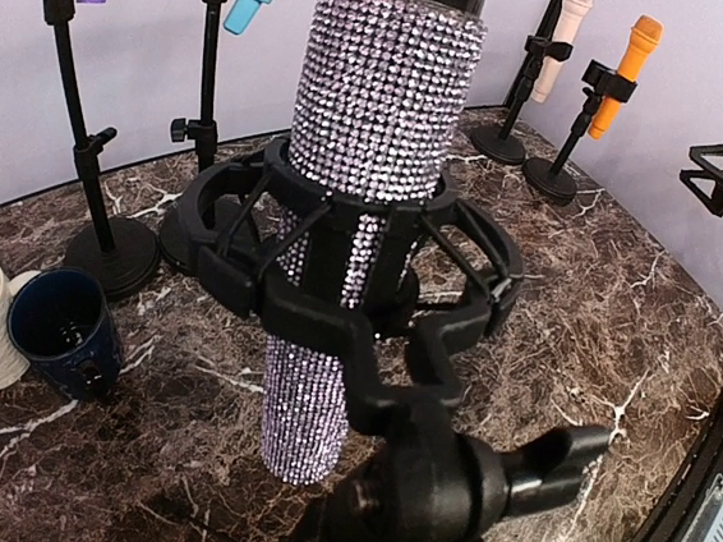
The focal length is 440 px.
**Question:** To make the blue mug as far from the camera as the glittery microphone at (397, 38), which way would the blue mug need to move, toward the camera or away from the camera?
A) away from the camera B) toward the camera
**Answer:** B

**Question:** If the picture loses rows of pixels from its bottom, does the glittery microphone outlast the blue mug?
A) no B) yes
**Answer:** B

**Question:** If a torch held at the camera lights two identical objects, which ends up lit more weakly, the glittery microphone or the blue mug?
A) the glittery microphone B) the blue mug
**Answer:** B

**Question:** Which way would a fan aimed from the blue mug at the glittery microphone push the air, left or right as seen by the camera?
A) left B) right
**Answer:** B

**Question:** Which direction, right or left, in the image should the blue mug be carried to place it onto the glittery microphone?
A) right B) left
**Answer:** A

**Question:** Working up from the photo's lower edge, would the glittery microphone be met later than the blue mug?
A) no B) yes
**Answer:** B

